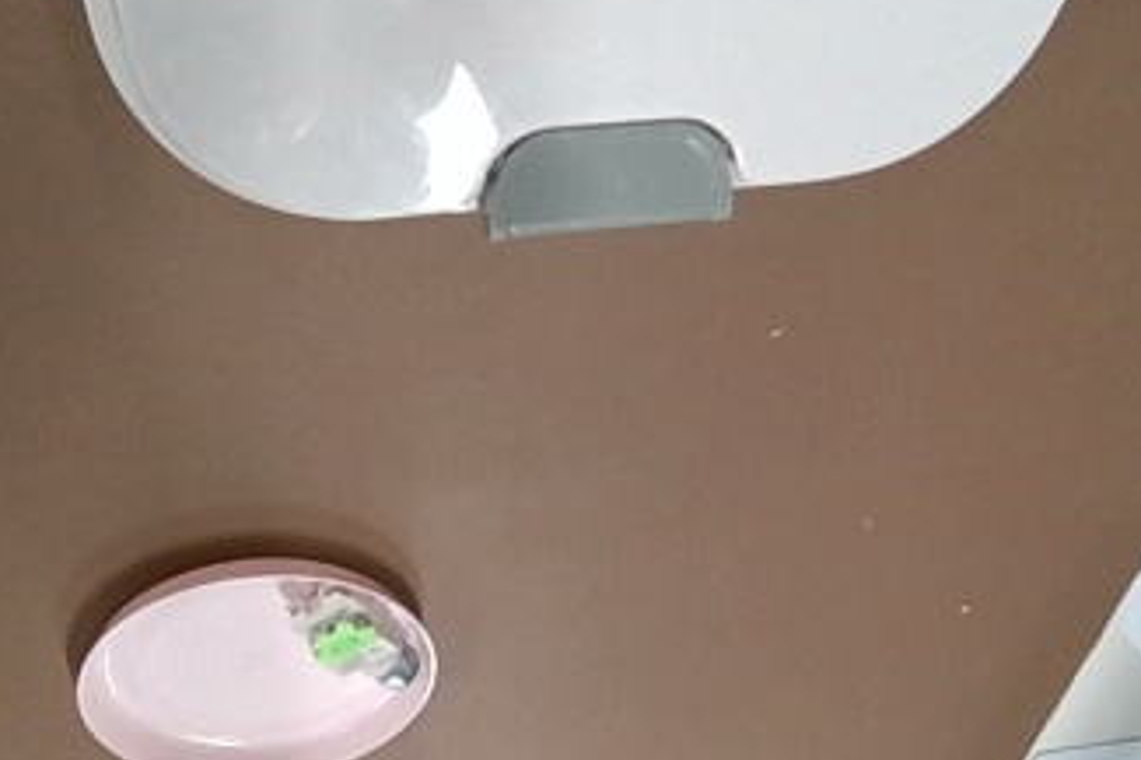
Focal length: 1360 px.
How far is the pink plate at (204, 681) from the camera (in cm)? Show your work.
Actual span ≈ 17.5 cm
Edge pixels: (82, 672), (435, 672)
Span in the image = 435 - 82 = 353 px
Depth = focal length · actual span / span in the image = 1360 · 17.5 / 353 = 67.4 cm
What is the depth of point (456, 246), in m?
0.533
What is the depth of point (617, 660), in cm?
77.2
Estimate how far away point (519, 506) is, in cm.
65.5
